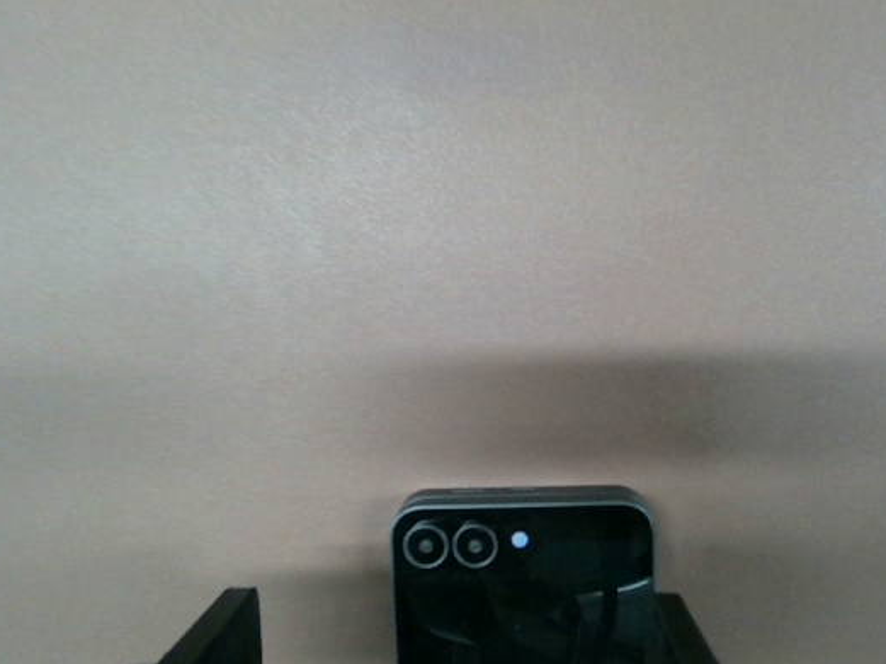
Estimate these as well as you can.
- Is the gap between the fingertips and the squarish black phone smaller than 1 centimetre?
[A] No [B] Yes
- [A]
